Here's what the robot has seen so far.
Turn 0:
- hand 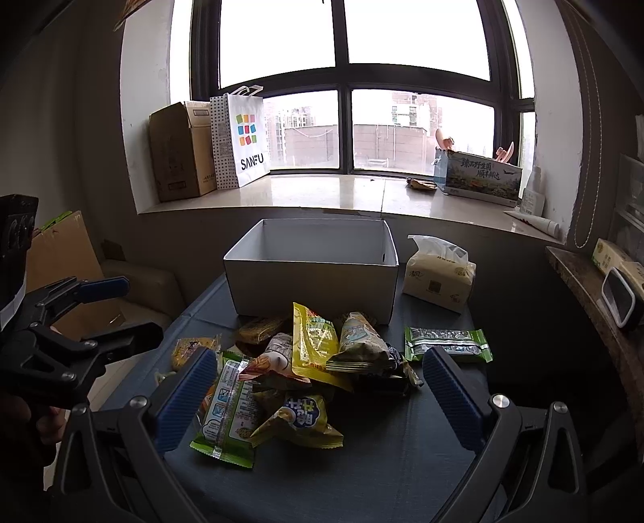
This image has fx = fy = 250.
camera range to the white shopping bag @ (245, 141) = 0.90 m
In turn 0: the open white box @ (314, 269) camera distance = 0.38 m
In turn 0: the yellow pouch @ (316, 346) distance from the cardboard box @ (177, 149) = 0.90 m
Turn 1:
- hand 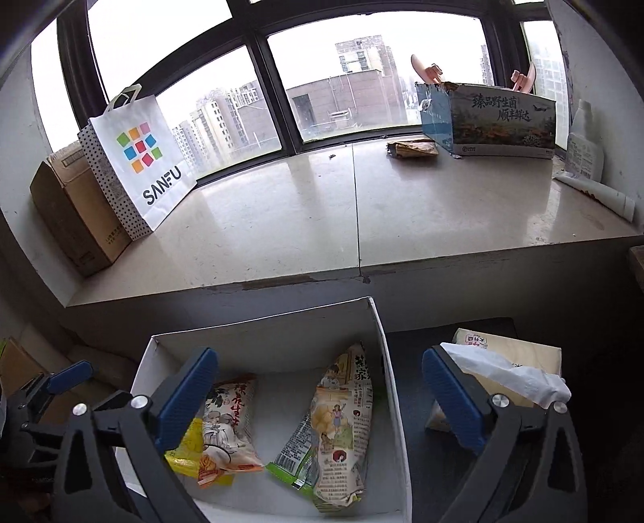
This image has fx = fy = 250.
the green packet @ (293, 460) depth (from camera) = 0.22 m
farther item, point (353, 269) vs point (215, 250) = point (215, 250)
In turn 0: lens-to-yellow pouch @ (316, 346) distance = 0.29 m
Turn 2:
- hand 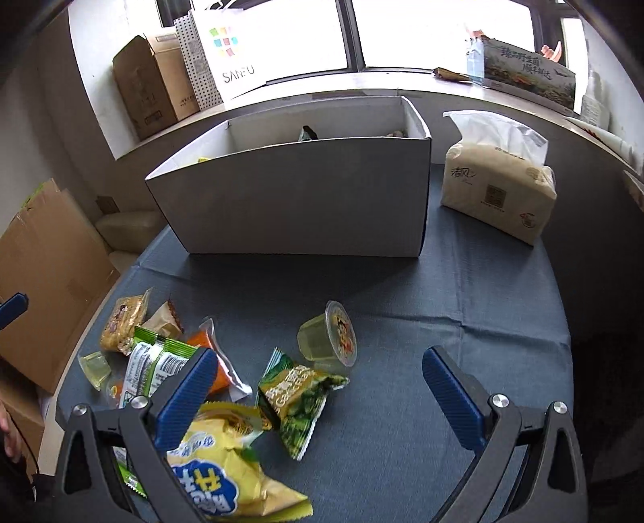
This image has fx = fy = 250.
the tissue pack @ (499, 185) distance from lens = 0.20 m
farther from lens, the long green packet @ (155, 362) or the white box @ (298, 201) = the white box
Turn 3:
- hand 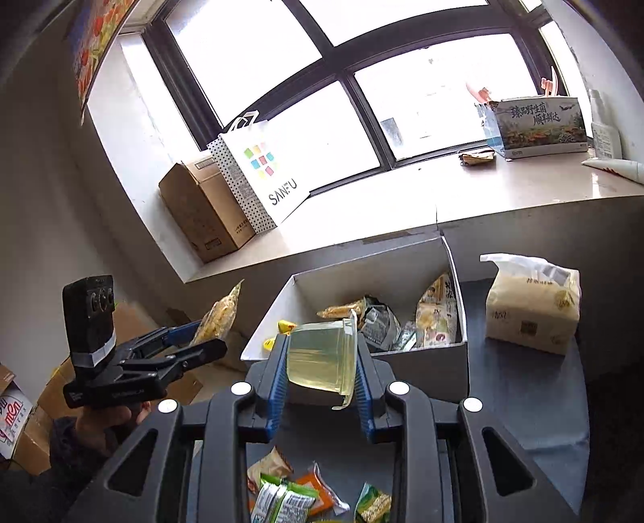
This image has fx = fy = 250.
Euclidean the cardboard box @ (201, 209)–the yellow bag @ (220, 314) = 0.73 m
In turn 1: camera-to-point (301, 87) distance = 0.57 m
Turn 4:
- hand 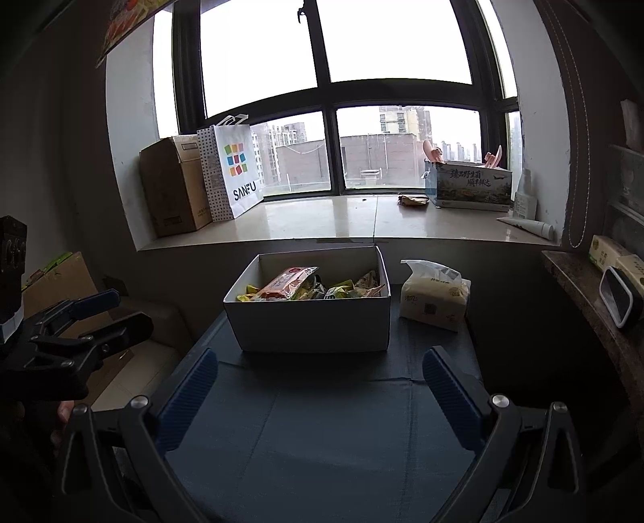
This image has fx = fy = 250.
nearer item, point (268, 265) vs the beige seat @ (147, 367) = point (268, 265)
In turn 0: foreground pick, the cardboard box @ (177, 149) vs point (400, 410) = point (400, 410)
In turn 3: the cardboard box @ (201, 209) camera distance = 0.80 m
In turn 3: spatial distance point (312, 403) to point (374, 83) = 0.98 m
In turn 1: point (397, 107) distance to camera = 0.58 m
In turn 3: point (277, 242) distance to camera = 0.70 m
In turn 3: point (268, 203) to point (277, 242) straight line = 0.23 m
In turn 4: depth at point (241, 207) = 1.00 m
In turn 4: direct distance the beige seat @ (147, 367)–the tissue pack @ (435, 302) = 0.99 m
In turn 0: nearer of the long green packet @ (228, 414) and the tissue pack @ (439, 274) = the long green packet
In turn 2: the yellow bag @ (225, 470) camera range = 0.09 m
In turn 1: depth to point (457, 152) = 0.40 m
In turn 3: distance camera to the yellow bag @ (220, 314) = 0.21 m
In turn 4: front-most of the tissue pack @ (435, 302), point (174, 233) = the tissue pack @ (435, 302)
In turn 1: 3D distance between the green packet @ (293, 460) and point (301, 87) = 0.84 m
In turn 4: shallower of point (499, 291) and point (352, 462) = point (352, 462)
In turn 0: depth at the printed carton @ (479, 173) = 0.66 m
